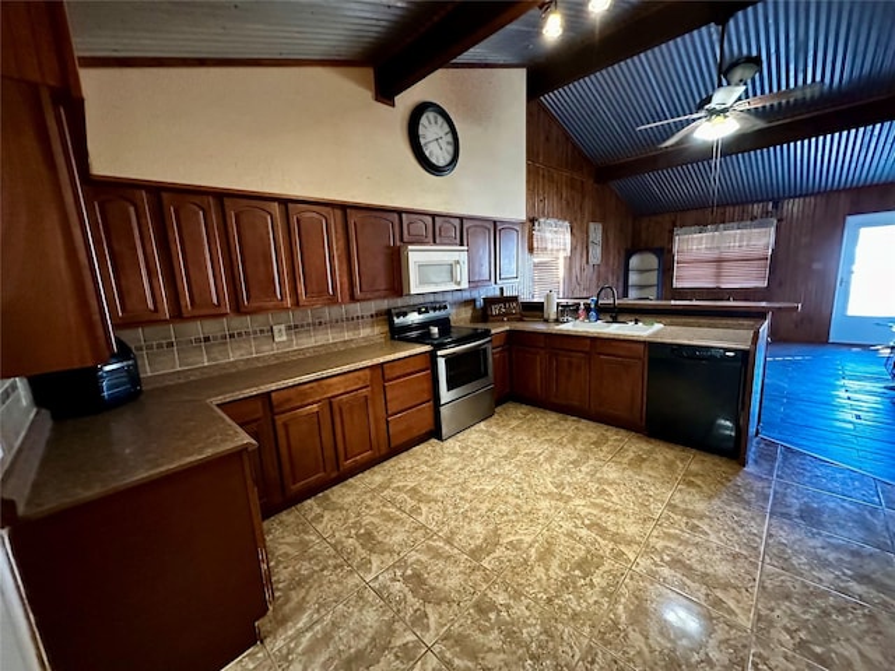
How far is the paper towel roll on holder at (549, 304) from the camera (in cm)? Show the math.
Endpoints: (550, 289), (550, 322)
Physical span ≈ 35.0 cm
Apparent span = 322 - 289 = 33 px
Focal length ≈ 360 px
Distance from the camera = focal length * physical span / apparent span = 360 * 35.0 / 33 = 381.8 cm
